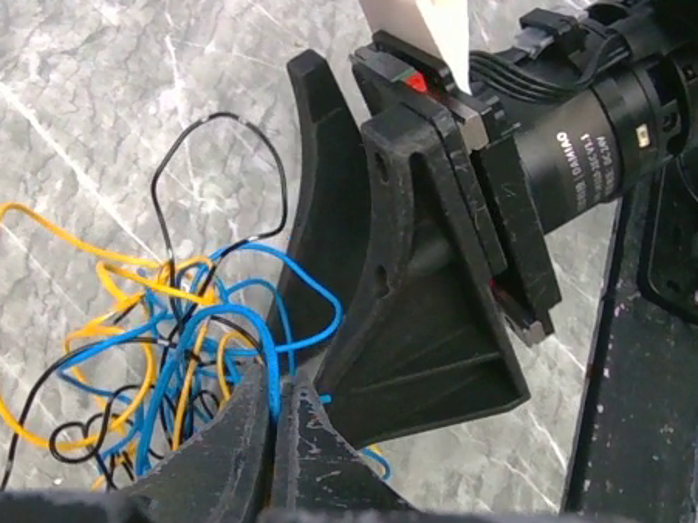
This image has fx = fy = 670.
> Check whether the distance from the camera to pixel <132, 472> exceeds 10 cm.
Yes
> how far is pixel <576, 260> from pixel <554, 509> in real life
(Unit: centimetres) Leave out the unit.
13.8
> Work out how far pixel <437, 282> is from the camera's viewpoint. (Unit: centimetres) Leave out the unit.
19.2
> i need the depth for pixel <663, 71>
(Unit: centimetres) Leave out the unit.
20.0
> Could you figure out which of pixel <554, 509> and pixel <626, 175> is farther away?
pixel <554, 509>
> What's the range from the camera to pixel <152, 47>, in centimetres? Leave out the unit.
33.3
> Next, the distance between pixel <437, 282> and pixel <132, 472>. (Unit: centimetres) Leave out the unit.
14.0
